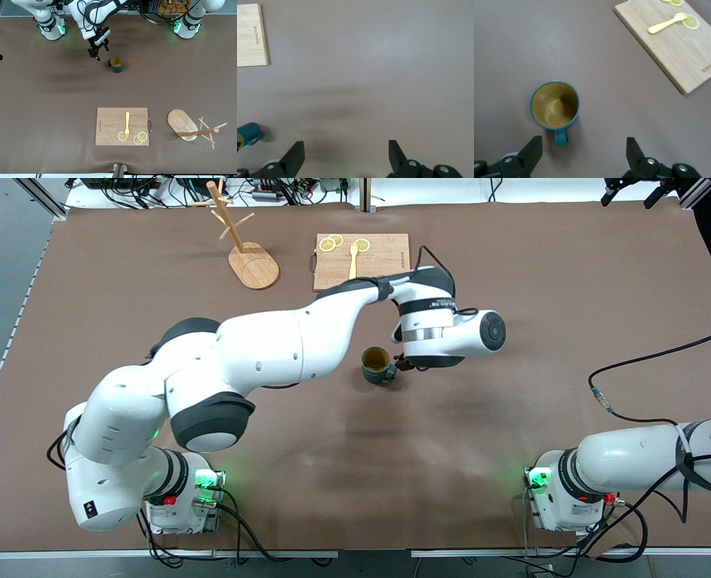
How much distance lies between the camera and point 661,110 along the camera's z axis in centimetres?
35.4

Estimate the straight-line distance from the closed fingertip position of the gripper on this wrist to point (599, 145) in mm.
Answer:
160

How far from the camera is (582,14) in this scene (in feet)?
1.419

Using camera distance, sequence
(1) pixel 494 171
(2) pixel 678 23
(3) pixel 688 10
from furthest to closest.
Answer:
1. (3) pixel 688 10
2. (2) pixel 678 23
3. (1) pixel 494 171

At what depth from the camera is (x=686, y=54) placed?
40.7cm

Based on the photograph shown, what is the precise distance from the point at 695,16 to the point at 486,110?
0.652 meters

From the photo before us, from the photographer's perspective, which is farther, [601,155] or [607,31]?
[607,31]

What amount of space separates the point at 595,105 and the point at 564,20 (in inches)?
10.62

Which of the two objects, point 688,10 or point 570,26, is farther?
point 688,10

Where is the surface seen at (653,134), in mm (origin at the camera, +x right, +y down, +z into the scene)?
(139, 102, 331)

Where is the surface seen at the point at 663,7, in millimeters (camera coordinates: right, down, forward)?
(228, -271, 462)

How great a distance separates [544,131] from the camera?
31.0cm

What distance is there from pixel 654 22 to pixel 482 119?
0.518 m

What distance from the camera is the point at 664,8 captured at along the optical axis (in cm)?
46.2

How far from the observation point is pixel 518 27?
0.392 m

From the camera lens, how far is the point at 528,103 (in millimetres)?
327

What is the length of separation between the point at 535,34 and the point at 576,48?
0.117 metres

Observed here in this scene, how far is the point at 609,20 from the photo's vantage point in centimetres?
43.6

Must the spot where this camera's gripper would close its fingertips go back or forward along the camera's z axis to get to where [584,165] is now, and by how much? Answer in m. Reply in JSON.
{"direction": "forward", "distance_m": 0.131}

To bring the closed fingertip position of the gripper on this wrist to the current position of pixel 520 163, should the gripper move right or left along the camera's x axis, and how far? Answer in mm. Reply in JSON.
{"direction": "left", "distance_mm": 45}

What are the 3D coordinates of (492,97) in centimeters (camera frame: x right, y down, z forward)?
(-23.0, 1.5, 32.2)

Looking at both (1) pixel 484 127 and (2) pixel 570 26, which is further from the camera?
(2) pixel 570 26

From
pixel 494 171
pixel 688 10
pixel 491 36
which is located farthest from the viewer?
pixel 688 10

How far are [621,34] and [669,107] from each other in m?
0.243

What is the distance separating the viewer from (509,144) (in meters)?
0.294

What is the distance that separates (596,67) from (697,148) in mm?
307

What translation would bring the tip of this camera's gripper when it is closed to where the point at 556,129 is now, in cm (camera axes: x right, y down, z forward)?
(-4.8, -0.2, 6.0)
